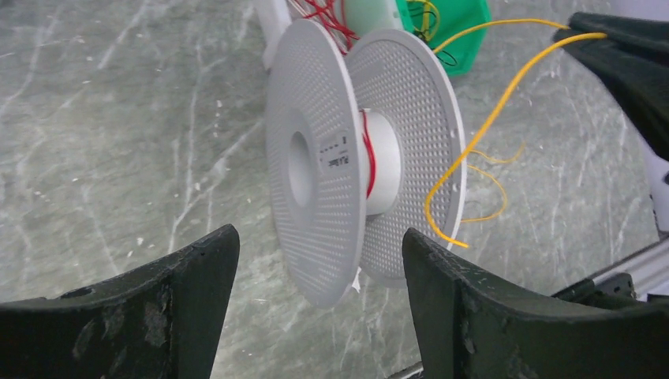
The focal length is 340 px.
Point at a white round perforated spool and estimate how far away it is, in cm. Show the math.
Position in the image: (314, 128)
Opposite edges: (303, 19), (331, 305)
Span in pixels = sqrt((331 - 303)^2 + (305 - 19)^2) = 287 px
Real span ≈ 17.2 cm
Distance from the camera = focal length * real span / span in pixels = 340 * 17.2 / 287 = 20.4 cm
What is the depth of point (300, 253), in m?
0.25
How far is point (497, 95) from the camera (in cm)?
47.6
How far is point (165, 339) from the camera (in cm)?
8.4
